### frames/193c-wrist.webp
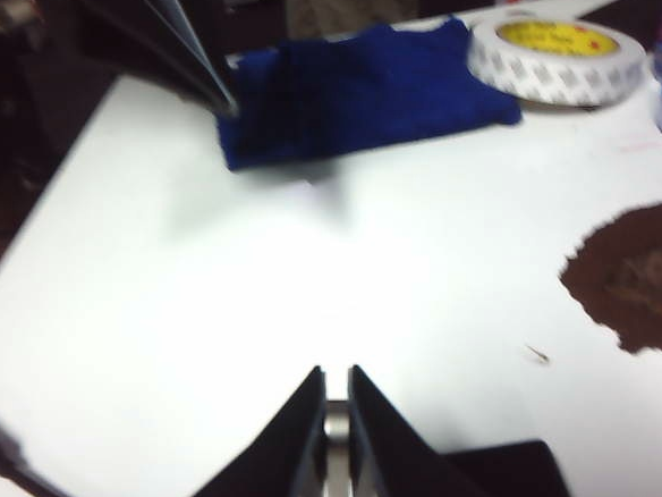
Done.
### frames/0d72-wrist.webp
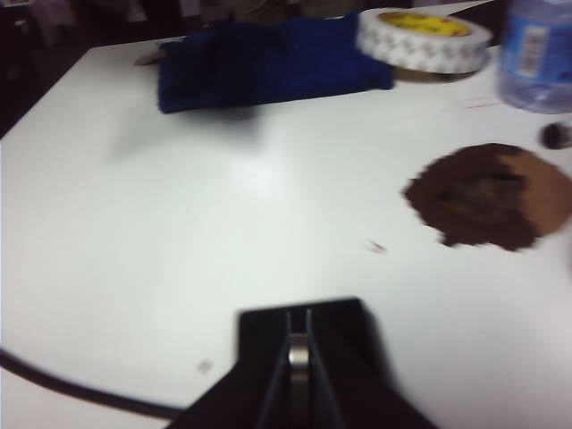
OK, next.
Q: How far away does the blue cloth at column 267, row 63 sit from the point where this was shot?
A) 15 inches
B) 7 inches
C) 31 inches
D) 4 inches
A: A
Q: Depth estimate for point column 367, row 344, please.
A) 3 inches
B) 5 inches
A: B
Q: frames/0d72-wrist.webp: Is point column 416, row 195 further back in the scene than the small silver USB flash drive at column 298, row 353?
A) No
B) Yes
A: B
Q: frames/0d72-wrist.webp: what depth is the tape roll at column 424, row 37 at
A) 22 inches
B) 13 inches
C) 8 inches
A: B
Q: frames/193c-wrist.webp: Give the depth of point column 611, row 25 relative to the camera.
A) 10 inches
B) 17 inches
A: B
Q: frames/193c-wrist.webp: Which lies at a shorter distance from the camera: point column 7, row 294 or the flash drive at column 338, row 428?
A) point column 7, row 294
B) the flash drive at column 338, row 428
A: B
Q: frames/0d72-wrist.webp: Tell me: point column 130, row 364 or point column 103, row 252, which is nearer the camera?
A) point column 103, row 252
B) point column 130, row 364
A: B
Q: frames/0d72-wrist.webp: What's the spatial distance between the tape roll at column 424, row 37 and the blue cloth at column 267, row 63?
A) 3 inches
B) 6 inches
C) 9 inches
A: B
